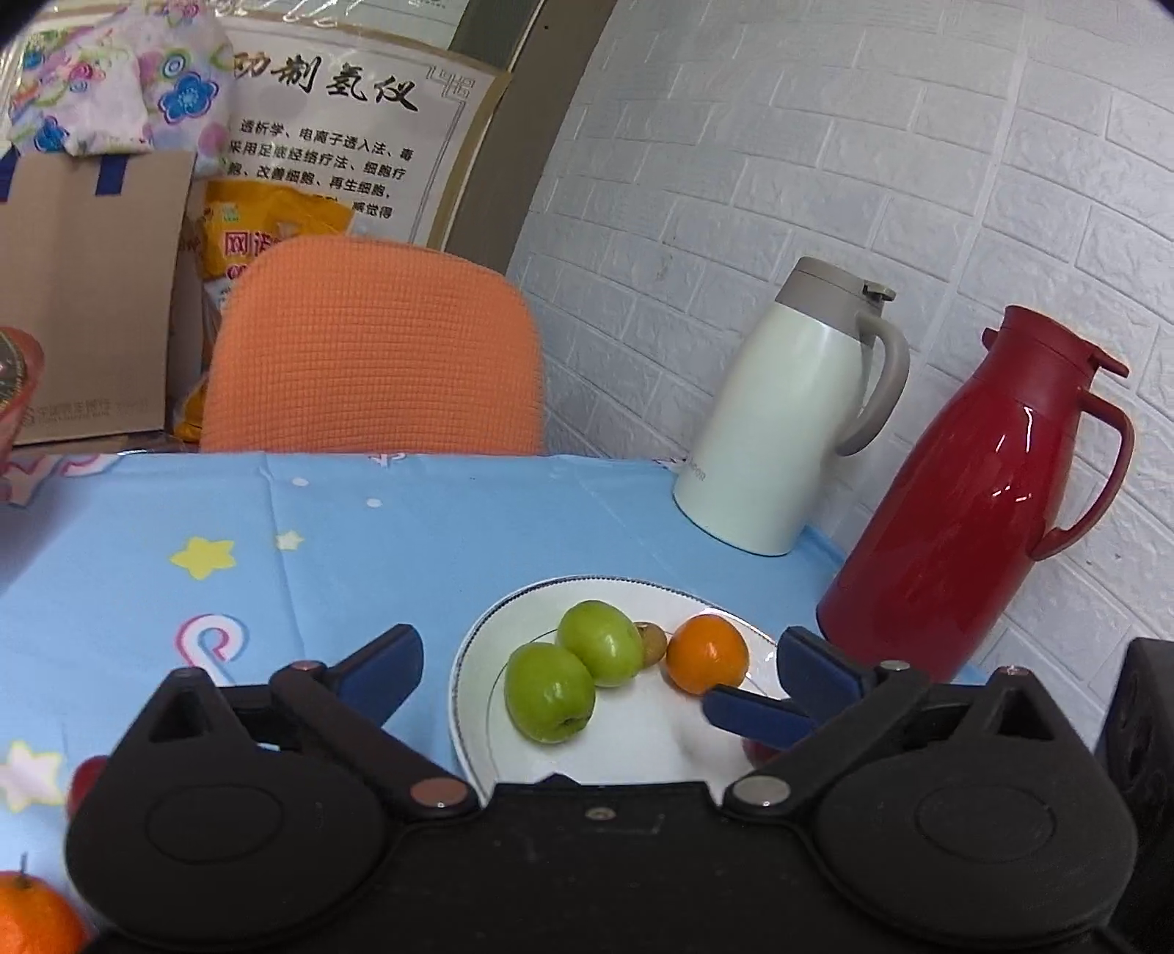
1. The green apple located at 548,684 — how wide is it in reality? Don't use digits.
Four centimetres.
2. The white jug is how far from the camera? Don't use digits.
Forty-two centimetres.
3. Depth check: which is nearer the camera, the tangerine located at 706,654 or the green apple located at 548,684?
The green apple.
